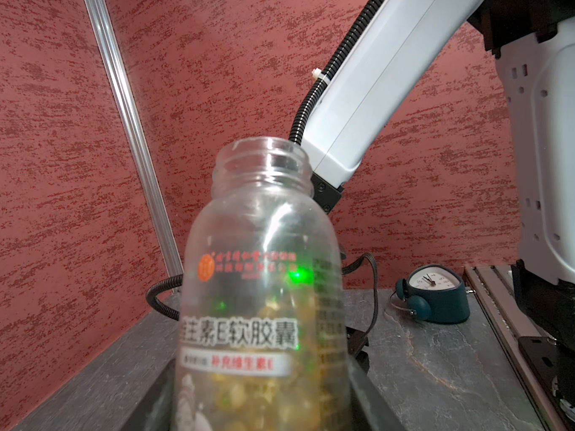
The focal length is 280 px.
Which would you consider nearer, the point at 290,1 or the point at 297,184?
the point at 297,184

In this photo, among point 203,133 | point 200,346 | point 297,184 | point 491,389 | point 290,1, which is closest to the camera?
point 200,346

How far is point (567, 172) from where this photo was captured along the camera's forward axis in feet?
0.744

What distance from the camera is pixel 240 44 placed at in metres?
0.621

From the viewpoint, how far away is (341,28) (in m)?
0.562

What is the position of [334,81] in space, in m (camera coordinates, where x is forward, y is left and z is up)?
(0.225, -0.035, 0.098)

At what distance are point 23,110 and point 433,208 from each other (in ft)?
2.713

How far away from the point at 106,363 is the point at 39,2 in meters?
0.722

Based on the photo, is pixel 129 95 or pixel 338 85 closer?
pixel 338 85

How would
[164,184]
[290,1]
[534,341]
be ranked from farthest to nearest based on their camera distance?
[164,184]
[290,1]
[534,341]

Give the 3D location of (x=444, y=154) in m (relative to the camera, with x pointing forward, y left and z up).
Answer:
(0.573, -0.295, 0.108)

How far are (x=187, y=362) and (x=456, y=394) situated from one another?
0.402 m

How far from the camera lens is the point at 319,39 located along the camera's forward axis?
0.577 m

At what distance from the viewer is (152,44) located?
2.227ft

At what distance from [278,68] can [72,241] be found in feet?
1.839

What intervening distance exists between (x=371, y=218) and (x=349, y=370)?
0.581 m

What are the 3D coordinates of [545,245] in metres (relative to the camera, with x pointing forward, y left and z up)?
(0.256, -0.210, -0.023)

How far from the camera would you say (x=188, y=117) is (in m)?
0.702

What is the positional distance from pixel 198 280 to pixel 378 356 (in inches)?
17.10

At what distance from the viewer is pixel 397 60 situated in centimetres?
21.6

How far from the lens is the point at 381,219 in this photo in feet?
2.095

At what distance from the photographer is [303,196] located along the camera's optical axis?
9.0cm

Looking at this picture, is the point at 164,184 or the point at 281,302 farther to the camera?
the point at 164,184
